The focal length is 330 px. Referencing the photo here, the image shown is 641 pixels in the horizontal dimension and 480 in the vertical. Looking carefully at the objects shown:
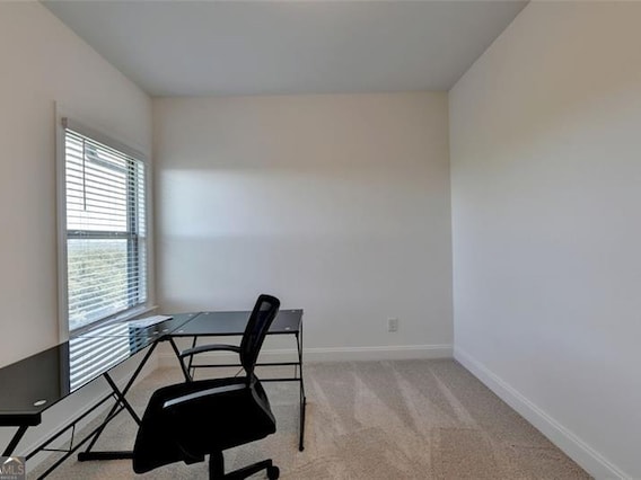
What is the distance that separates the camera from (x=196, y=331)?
6.81ft

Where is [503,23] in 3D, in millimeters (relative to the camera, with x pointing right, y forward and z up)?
(1234, 2243, 1465)

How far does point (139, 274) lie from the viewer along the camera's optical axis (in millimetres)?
2990

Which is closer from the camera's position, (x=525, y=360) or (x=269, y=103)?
(x=525, y=360)

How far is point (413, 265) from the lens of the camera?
10.8 ft

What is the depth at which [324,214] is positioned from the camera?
325cm

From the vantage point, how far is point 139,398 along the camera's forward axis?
8.40 feet

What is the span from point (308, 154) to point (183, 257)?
159cm

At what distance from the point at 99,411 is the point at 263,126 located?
2.72 m

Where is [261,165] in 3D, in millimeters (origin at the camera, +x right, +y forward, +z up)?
(-583, 3222, 735)

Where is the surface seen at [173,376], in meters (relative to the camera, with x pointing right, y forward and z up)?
(-1.33, 2.96, -1.24)

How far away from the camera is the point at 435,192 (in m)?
3.27

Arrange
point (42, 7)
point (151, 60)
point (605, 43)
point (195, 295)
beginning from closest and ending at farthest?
point (605, 43), point (42, 7), point (151, 60), point (195, 295)

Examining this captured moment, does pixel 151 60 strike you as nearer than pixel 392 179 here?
Yes

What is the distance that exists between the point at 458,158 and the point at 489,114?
1.88 ft

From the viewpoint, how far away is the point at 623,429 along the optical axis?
152 centimetres

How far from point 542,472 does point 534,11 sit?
8.57ft

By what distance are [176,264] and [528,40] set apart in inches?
130

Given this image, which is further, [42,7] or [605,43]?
[42,7]

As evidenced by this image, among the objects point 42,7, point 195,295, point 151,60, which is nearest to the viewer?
point 42,7

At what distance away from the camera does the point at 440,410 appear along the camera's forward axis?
2319mm

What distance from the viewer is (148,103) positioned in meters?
3.15

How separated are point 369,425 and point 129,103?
3.19m
